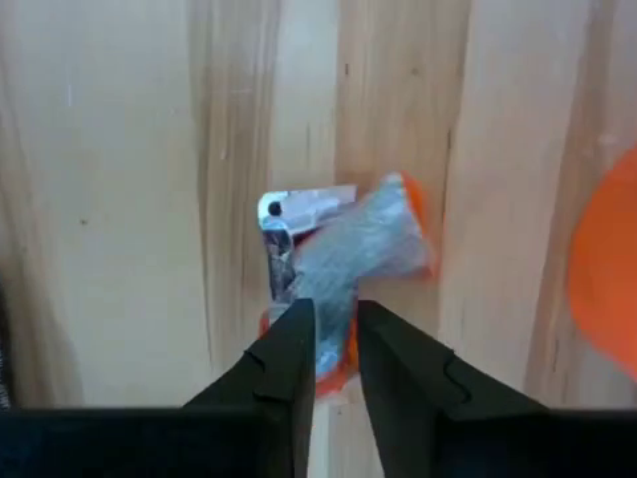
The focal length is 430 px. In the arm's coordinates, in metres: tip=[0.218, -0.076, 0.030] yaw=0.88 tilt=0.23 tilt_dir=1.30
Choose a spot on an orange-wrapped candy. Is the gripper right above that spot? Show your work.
Orange-wrapped candy: pixel (354, 252)
Going straight down, the gripper lands at: (329, 306)
Gap right in the image ≈ 0.009 m
Gap up in the image ≈ 0.013 m
Image right, in the arm's axes = (cos(yaw), sin(yaw)) = (cos(0.88), sin(0.88)) = (0.637, 0.771)
Image up, in the arm's axes = (-sin(yaw), cos(yaw)) = (-0.771, 0.637)
Move = gap right × image right + gap up × image up = 0.009 × (0.637, 0.771) + 0.013 × (-0.771, 0.637) = (-0.004, 0.015) m
Goal = tip + move = (0.218, -0.076) + (-0.004, 0.015) = (0.214, -0.061) m
Length of the move = √((-0.004)² + 0.015²) = 0.016 m
Lined up (within 0.02 m)? 0.016 < 0.02, so yes
